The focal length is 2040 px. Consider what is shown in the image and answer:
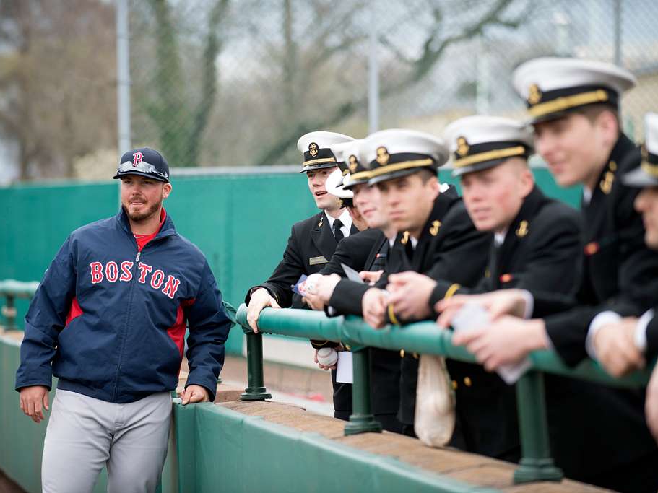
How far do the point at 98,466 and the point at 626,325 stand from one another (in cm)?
464

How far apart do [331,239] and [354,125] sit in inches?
253

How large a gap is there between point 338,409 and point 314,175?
3.90ft

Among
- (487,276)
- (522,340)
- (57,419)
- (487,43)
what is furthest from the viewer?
(487,43)

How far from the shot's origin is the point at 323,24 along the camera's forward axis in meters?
16.6

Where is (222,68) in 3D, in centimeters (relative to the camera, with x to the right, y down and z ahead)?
(-96, -161, 1847)

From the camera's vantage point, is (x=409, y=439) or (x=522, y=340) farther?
(x=409, y=439)

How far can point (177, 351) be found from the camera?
883 centimetres

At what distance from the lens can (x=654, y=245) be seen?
14.6 feet

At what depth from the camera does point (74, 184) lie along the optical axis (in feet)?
76.9

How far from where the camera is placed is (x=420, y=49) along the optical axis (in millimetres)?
15133

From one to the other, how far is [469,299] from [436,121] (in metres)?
10.0

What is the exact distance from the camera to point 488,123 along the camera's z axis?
18.6ft

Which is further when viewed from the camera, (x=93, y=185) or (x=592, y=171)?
(x=93, y=185)

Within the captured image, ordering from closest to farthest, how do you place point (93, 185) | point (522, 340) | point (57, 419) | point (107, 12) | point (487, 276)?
point (522, 340)
point (487, 276)
point (57, 419)
point (93, 185)
point (107, 12)

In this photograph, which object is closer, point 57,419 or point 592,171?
point 592,171

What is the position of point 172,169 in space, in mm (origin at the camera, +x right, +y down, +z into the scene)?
(-1389, -688, 18172)

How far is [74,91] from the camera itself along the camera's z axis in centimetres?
7138

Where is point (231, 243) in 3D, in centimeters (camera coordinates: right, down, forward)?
(-86, -3, 1797)

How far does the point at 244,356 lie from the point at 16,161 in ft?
200

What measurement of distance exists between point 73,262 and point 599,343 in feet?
15.7

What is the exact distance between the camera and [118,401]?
8563 mm

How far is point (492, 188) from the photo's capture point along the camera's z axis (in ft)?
18.5
